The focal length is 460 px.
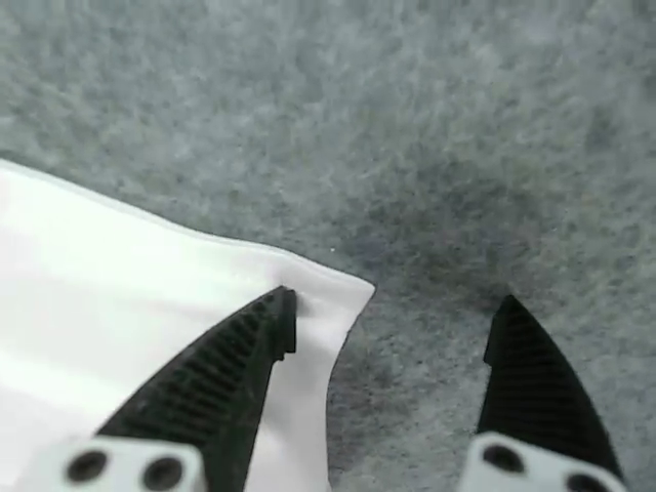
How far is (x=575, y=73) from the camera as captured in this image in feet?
0.287

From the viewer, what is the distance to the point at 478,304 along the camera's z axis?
0.394 feet

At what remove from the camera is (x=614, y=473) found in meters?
0.071

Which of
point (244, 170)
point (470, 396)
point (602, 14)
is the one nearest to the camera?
point (602, 14)

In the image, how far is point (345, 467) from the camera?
16.5 cm

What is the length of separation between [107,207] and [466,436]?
0.416ft

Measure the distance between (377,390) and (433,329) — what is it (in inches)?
1.14

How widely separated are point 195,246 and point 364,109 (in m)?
0.052

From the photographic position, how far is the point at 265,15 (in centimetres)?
8.4

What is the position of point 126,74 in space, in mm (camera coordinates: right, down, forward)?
(-38, -33, 91)

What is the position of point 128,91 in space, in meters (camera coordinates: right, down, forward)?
(-0.039, -0.030, 0.093)

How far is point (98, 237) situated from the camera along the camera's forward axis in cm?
11.3

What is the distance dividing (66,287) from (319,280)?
0.218ft

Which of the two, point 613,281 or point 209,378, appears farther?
point 613,281

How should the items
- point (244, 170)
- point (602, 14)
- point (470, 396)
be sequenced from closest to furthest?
point (602, 14), point (244, 170), point (470, 396)

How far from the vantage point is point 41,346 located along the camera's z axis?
0.444 ft

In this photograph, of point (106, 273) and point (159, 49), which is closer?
point (159, 49)

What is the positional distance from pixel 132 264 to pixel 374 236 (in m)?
0.061

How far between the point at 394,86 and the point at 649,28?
0.151ft

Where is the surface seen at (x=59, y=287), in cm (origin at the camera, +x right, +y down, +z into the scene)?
(-6.9, 1.2, 12.3)

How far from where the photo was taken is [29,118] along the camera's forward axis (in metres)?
0.097

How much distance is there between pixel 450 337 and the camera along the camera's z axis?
0.127 meters

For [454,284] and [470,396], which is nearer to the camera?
[454,284]
